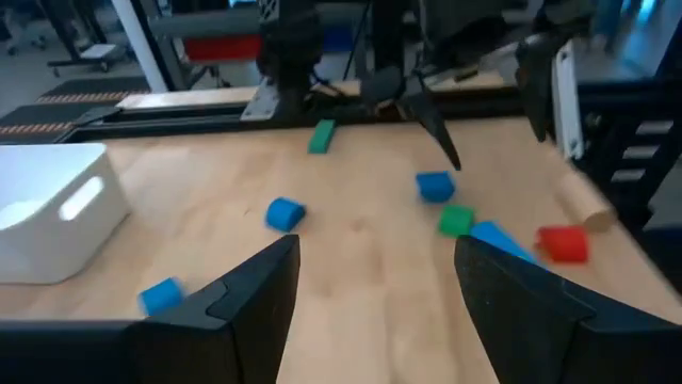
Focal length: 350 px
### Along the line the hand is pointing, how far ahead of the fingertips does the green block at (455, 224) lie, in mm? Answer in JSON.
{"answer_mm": 210}

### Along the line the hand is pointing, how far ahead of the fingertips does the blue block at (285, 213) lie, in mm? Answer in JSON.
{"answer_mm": 237}

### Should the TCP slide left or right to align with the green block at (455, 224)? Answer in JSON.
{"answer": "right"}

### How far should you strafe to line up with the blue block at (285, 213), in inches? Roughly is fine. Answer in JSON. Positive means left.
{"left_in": 3}

